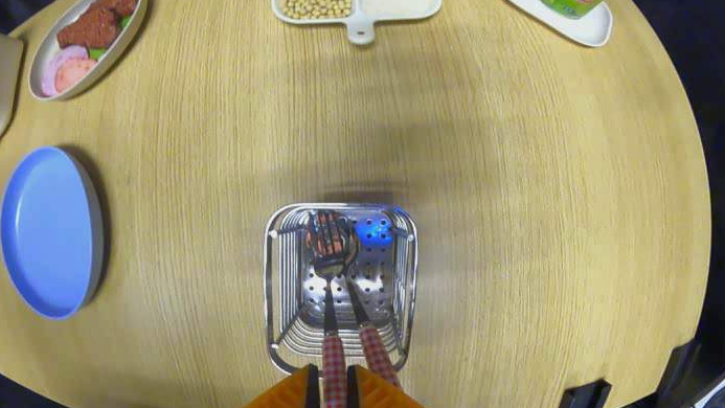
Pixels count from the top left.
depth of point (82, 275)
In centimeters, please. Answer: about 26.1 centimeters
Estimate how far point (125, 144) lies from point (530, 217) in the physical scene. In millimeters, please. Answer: about 381 millimeters
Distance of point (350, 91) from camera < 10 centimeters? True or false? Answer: false
